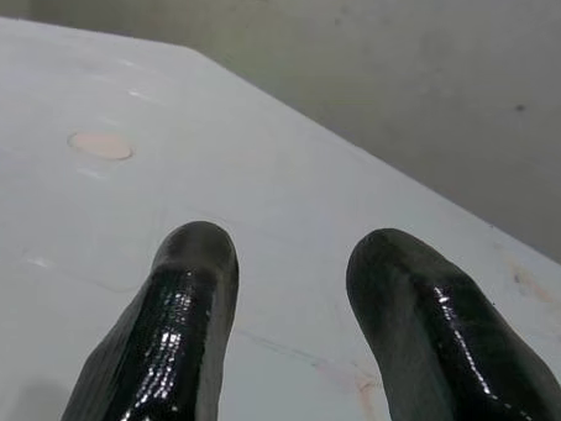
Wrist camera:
Operator: Check the photo: how much farther is pixel (508,87) than pixel (16,170)?
Robot: 49.5 centimetres
Operator: Pixel (19,245) is how far from the camera?
Robot: 27.3 centimetres
Operator: Find the depth of pixel (472,299).
Robot: 7.3 centimetres
Operator: Would pixel (476,219) be more than 30 centimetres from the camera in this shot?
Robot: Yes
Operator: Give me the direct distance from pixel (19,245) to pixel (508,87).
Robot: 79.6 centimetres
Operator: Need depth of pixel (100,364) from the camera.
Robot: 6.2 centimetres
